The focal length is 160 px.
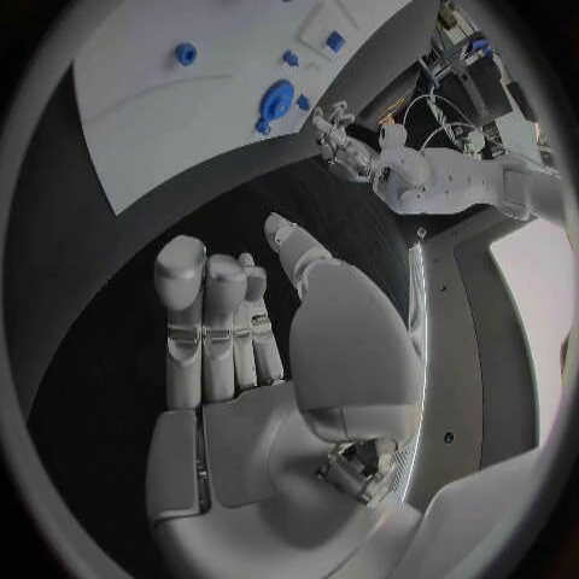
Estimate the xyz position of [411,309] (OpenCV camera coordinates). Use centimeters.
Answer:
(148.1, 18.6, 154.8)

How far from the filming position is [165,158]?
13.3 centimetres

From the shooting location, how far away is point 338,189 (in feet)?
4.262

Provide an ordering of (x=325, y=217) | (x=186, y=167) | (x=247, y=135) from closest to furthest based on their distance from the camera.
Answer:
(x=186, y=167) < (x=247, y=135) < (x=325, y=217)

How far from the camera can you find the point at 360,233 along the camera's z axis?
4.409 feet

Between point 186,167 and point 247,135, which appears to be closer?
point 186,167

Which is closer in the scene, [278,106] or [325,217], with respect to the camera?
[278,106]

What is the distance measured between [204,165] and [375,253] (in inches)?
63.46

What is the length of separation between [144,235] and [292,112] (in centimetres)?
31.7

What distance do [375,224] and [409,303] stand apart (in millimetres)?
865

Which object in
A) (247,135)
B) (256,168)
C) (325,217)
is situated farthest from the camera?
(325,217)

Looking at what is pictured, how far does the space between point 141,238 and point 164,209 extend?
5.5 centimetres

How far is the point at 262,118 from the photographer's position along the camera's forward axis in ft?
0.649

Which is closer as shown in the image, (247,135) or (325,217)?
(247,135)

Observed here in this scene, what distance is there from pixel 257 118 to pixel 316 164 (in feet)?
3.997

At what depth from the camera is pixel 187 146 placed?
0.147 meters

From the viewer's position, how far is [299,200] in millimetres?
991

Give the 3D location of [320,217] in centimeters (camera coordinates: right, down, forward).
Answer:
(24.8, -40.1, 107.7)

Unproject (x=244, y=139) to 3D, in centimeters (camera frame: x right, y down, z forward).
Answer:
(-6.6, -19.7, 21.8)

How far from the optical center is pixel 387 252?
1631mm

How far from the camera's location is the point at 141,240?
0.201 m

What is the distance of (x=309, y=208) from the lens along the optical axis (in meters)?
1.030

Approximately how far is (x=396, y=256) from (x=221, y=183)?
215.7 cm
